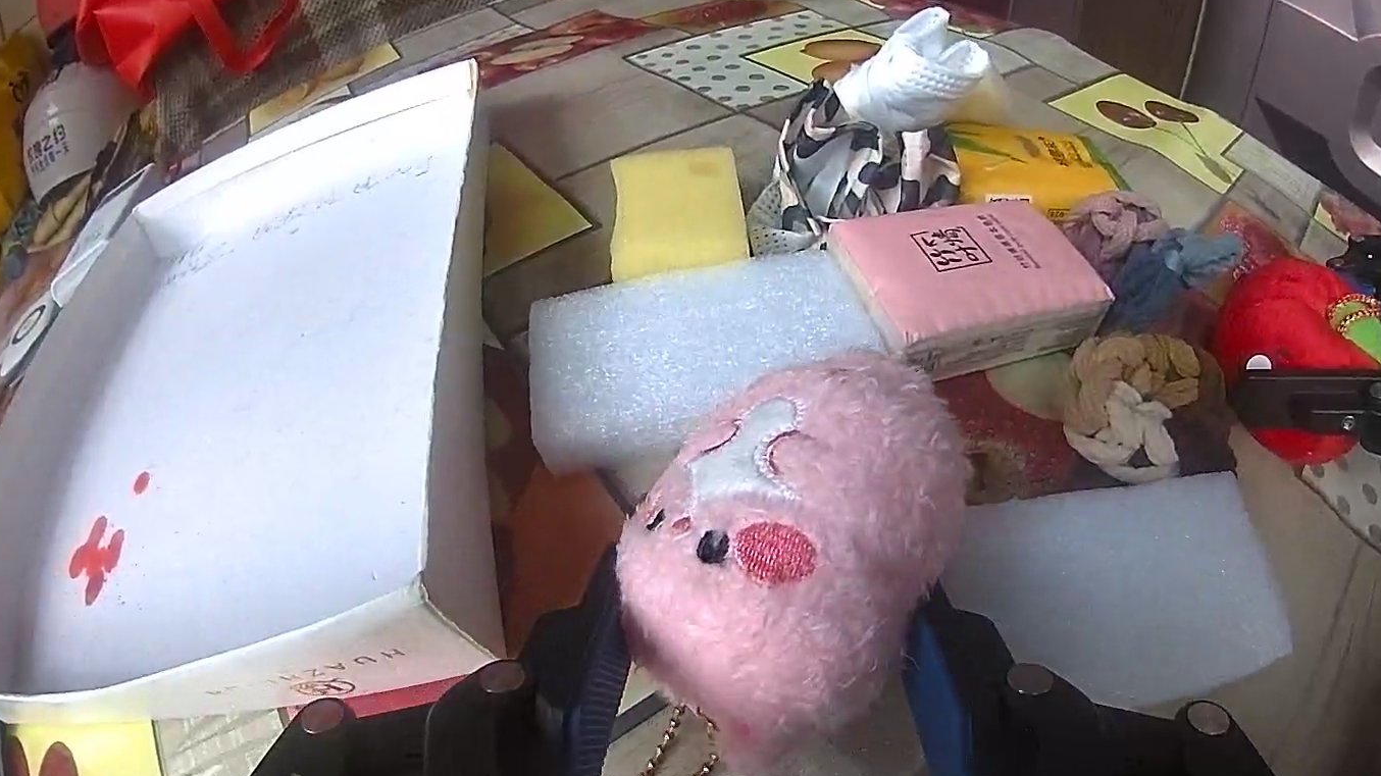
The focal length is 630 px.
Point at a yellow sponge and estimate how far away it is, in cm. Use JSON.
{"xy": [680, 215], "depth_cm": 18.1}
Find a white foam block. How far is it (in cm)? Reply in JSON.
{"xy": [629, 363], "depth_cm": 15.2}
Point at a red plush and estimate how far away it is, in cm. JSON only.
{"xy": [1276, 312], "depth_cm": 13.8}
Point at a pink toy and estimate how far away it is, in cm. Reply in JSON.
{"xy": [777, 561], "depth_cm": 8.4}
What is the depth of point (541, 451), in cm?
14.1
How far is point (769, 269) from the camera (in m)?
0.171
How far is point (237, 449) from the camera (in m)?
0.152
